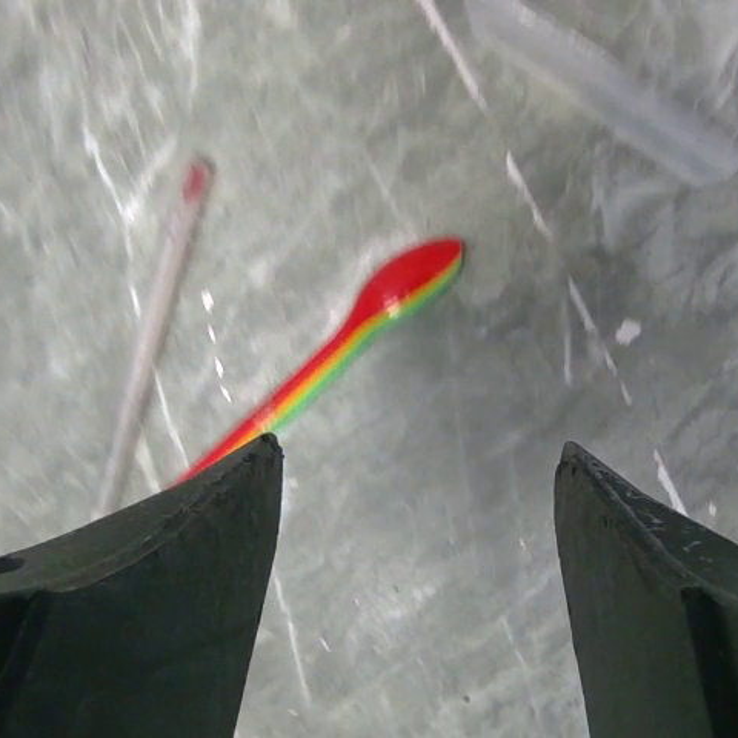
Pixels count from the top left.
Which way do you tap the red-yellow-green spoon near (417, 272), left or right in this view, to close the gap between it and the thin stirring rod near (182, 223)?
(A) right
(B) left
B
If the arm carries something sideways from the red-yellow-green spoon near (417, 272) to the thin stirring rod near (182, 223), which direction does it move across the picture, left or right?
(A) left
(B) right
A
